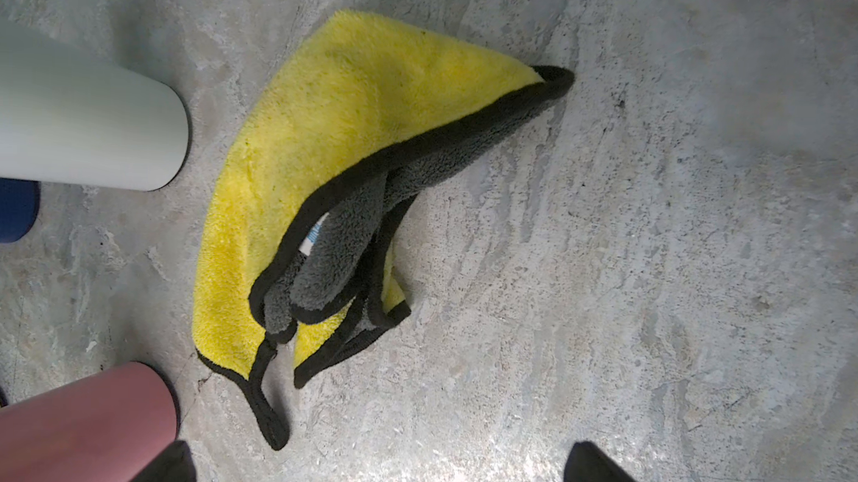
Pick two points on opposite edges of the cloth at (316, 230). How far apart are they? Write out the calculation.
Real size ≈ 19.3 cm
Endpoints: (216, 372), (452, 38)
Size in pixels = √((452 − 216)² + (372 − 38)²) = 409 px
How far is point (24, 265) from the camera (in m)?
0.307
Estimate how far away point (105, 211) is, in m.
0.281
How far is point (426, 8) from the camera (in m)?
0.212
